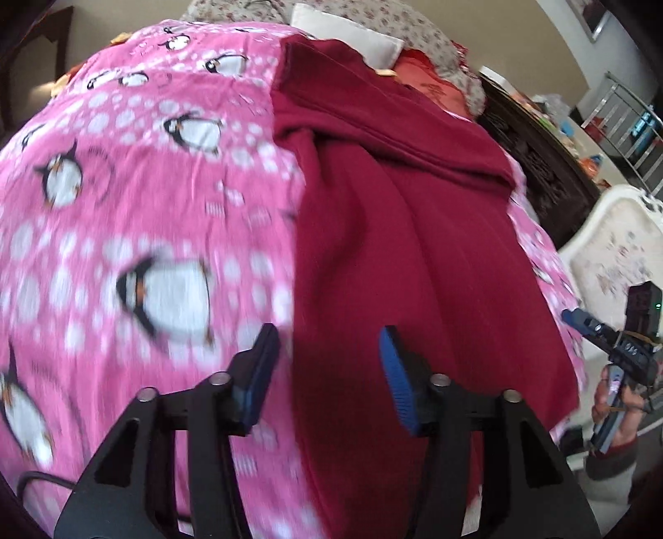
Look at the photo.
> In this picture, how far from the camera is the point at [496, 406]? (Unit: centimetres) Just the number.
6.5
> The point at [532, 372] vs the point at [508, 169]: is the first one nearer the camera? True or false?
true
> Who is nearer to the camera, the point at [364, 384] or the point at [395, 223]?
point at [364, 384]
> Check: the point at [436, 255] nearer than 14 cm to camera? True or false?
false
